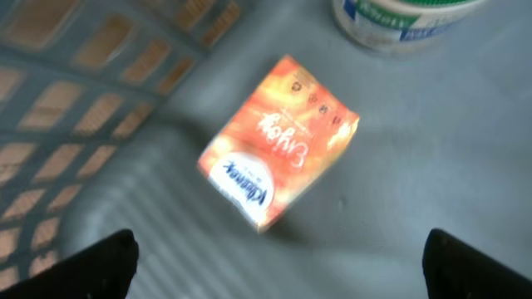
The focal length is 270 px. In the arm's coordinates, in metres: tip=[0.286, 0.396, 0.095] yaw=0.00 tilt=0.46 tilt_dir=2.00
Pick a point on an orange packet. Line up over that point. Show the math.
Orange packet: pixel (283, 139)
Spot straight below the gripper: (282, 211)
Offset right in the picture ≈ 0.000 m
Offset up in the picture ≈ 0.037 m
Picture right, in the arm's axes = (cos(yaw), sin(yaw)) = (cos(0.00), sin(0.00)) = (1.000, 0.000)
Picture up, in the arm's axes = (-sin(yaw), cos(yaw)) = (0.000, 1.000)
Move = offset right × picture right + offset up × picture up = 0.000 × (1.000, 0.000) + 0.037 × (0.000, 1.000) = (0.000, 0.037) m
New position = tip + move = (0.286, 0.396) + (0.000, 0.037) = (0.286, 0.433) m
Distance to move = √(0.000² + 0.037²) = 0.037 m
Lined up before moving (within 0.02 m)? 0.037 ≥ 0.02, so no
